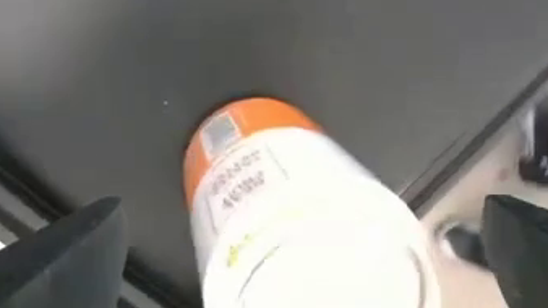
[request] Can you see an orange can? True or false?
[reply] True.
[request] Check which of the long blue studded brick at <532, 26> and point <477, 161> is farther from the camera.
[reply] Long blue studded brick not visible.
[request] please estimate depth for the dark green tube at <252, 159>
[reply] No dark green tube in this image.
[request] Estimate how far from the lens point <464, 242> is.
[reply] About 1.321 m.
